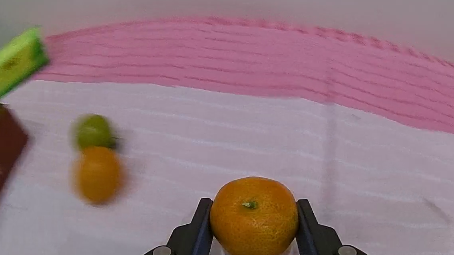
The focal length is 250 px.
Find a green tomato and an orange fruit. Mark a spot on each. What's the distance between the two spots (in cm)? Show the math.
Green tomato: pixel (92, 131), depth ≈ 15.1 cm
Orange fruit: pixel (254, 212), depth ≈ 9.5 cm
Offset across the image ≈ 12.2 cm
Depth offset = 15.1 - 9.5 = 5.6 cm
Total distance = √(offset across the image² + depth offset²) = √(12.2² + 5.6²) = 13.4 cm
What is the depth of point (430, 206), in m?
0.142
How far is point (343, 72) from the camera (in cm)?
23.6
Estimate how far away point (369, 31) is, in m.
0.283
